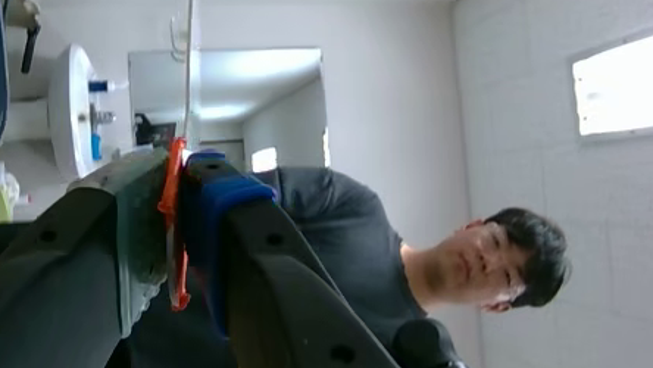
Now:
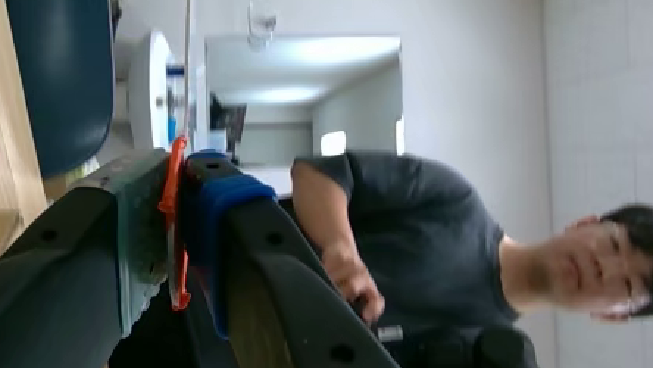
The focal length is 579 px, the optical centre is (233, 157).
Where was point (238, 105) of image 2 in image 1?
[168, 123]
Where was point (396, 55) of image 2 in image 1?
[318, 67]
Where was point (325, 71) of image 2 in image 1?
[252, 86]
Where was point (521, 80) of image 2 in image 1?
[436, 87]
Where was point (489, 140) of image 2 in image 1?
[408, 146]
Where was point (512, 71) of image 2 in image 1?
[427, 79]
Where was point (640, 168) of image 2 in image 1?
[546, 166]
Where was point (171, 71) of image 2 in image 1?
[93, 87]
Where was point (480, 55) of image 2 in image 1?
[396, 64]
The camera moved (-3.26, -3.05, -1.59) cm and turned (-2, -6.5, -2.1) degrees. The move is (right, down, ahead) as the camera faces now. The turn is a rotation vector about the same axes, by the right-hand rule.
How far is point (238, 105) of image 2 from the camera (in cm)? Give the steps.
Match in image 1: (168, 123)
Lens distortion: small
With the camera's turn undone = (168, 123) rotated by (2, 6.5, 2.1) degrees = (236, 102)
Disparity in y = 102 - 105 = -3 px, too small to triangulate
Depth by eye: about 329.4 cm
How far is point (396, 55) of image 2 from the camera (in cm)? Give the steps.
Match in image 1: (318, 67)
Lens distortion: small
With the camera's turn undone = (318, 67) rotated by (2, 6.5, 2.1) degrees = (391, 48)
Disparity in y = 48 - 55 = -7 px, too small to triangulate
Depth by eye: about 280.4 cm
